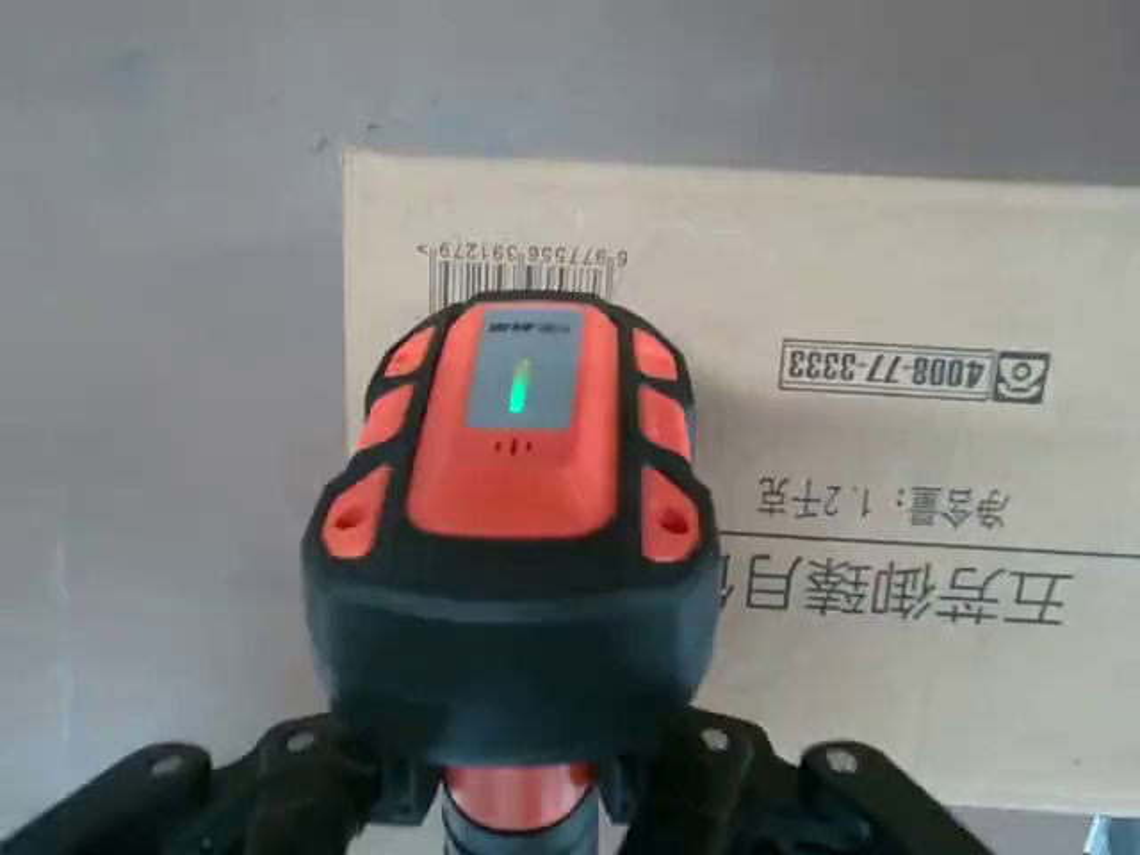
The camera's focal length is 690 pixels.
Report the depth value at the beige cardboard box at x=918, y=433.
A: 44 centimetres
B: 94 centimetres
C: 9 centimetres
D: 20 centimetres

D: 20 centimetres

